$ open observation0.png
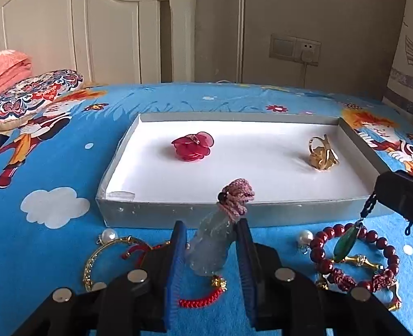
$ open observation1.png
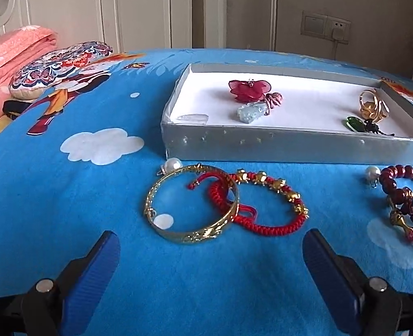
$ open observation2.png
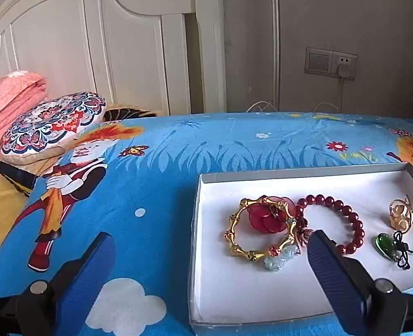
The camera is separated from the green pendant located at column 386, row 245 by 199 millimeters.
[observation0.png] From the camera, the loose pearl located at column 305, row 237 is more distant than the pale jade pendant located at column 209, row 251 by 64 millimeters.
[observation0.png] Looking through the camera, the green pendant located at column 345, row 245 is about 147 millimeters away.
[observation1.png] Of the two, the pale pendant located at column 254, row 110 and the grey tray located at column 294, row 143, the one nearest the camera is the grey tray.
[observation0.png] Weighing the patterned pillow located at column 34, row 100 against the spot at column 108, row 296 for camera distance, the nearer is the spot at column 108, row 296.
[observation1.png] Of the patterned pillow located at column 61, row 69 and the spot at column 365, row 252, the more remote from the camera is the patterned pillow located at column 61, row 69.
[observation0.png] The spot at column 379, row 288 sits 140 millimeters from the camera.
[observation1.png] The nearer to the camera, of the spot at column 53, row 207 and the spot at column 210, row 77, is the spot at column 53, row 207.
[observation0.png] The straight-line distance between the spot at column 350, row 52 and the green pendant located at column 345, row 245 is 835 millimeters.
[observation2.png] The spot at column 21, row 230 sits 259 millimeters from the camera.
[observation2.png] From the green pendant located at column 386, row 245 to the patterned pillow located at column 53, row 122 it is 737 millimeters.
